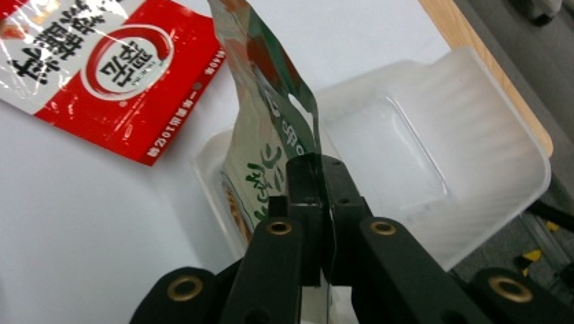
* **the surface at [13, 14] / the surface at [464, 111] distance:** 374 millimeters
* **greater camera distance (the surface at [403, 184], the surface at [534, 35]):** the surface at [534, 35]
* **closer to viewer the surface at [323, 13] vs the surface at [464, 111]:** the surface at [464, 111]
* **the surface at [326, 220]/the surface at [13, 14] farther from lens:** the surface at [13, 14]
* **the surface at [569, 89] range from camera:** 1370 millimeters
